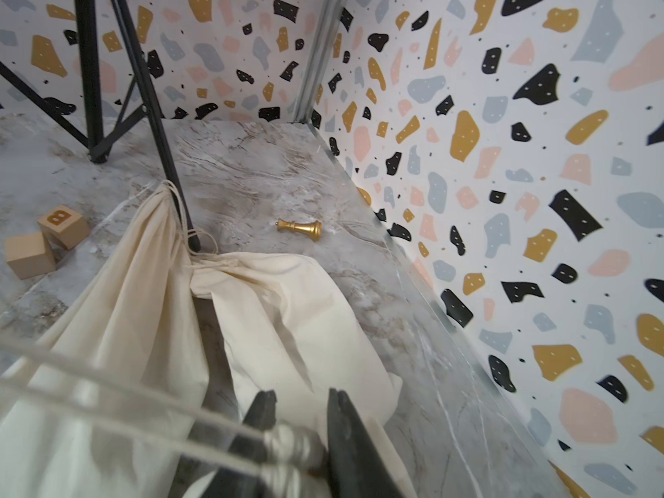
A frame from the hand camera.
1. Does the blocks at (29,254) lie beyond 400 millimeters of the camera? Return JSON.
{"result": false}
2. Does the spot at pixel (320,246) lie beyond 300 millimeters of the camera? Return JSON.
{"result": true}
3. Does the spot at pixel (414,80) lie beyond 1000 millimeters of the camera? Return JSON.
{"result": false}
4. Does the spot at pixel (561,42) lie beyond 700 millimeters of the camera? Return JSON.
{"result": false}
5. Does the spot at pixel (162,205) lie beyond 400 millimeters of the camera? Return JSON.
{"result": false}
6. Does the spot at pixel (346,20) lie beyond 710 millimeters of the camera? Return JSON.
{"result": false}
